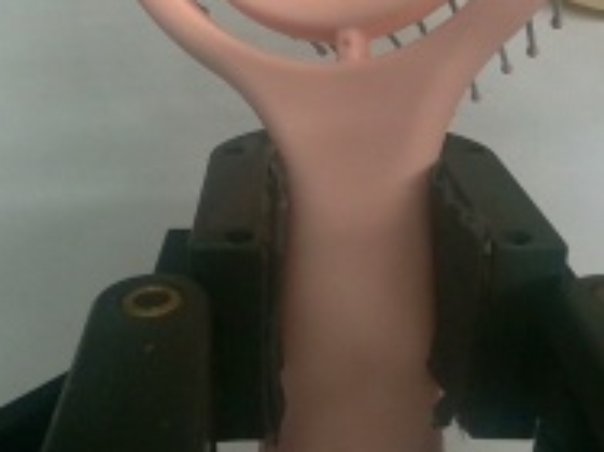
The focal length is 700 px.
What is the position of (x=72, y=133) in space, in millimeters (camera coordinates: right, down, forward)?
(-58, -23, 174)

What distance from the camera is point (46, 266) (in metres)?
0.160

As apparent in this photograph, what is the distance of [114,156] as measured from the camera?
0.567 ft

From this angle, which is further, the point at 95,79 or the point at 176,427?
the point at 95,79

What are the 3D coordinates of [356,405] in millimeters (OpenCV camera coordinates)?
(6, 19, 76)

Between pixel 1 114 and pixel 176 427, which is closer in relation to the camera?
pixel 176 427

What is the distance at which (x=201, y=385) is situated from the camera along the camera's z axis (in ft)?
0.203

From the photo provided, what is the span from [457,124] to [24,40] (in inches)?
4.67

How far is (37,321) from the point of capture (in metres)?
0.156

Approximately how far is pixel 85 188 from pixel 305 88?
0.105 meters

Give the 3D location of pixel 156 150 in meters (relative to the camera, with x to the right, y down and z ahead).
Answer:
(-0.037, -0.019, 0.175)

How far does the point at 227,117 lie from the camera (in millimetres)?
181

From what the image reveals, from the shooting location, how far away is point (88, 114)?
0.176 meters

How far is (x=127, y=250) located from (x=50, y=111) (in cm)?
4.3

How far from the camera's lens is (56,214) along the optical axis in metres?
0.165

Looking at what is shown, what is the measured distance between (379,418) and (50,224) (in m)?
0.114

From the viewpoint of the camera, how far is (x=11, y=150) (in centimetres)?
17.0

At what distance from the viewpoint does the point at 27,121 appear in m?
0.173

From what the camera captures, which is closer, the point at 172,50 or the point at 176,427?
the point at 176,427

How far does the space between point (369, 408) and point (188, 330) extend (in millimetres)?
22
